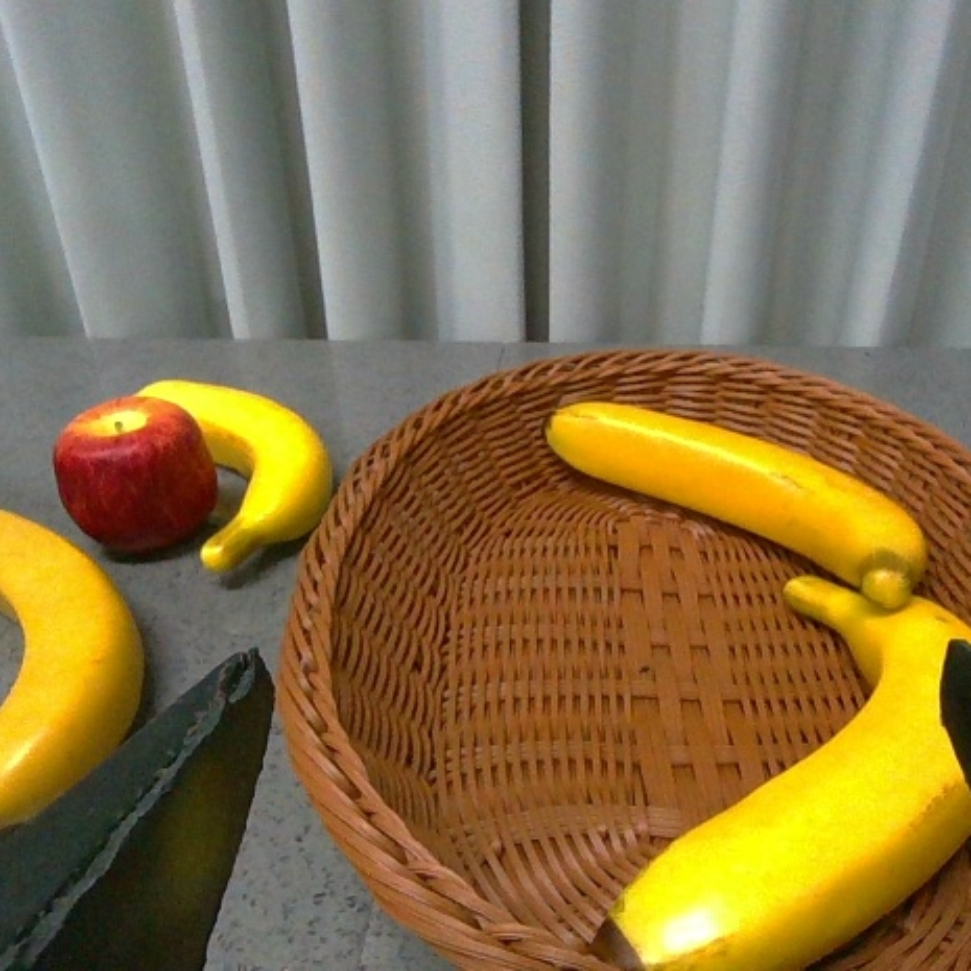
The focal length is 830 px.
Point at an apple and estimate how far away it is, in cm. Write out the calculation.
Location: (134, 470)
Edge pixels: (105, 401), (163, 545)
Apparent size = sqrt((163 - 105)^2 + (545 - 401)^2) = 155 px
True size: about 7.2 cm
Distance from the camera = focal length * true size / apparent size = 830 * 7.2 / 155 = 38.6 cm
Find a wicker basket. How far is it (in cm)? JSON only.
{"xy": [543, 667], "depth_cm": 30.8}
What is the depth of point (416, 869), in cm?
17.8
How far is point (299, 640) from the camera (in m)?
0.24
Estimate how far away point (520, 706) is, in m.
0.29
